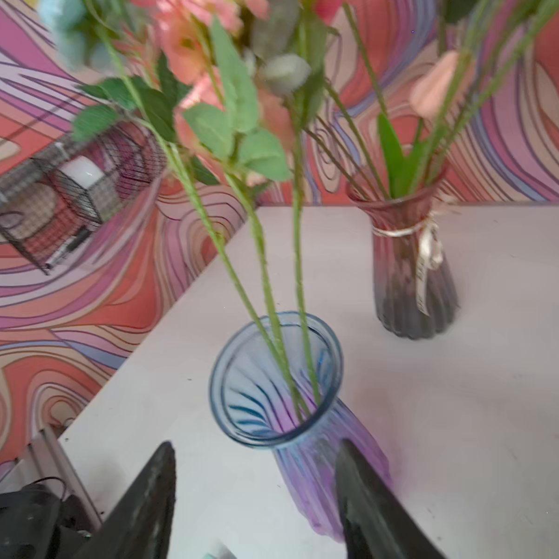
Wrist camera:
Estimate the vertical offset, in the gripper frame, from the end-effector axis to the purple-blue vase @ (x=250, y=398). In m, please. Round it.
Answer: 0.11 meters down
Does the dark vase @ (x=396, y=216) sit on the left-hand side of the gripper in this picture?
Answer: No
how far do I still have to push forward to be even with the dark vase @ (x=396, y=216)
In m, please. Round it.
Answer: About 0.25 meters
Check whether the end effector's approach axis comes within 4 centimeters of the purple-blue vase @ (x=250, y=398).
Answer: No
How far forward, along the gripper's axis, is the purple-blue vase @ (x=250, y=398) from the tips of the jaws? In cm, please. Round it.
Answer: About 12 centimeters
